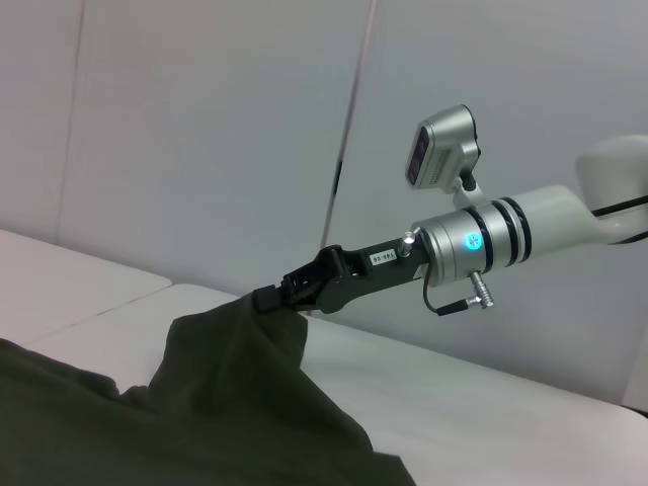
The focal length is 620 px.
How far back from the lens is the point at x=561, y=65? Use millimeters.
671 mm
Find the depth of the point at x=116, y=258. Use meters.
0.838 m
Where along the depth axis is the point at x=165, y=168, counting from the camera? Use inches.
31.5 in
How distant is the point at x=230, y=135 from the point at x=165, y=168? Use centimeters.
9.9 cm
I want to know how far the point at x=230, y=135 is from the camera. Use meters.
0.773 m
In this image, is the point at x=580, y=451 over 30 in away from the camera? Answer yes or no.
no
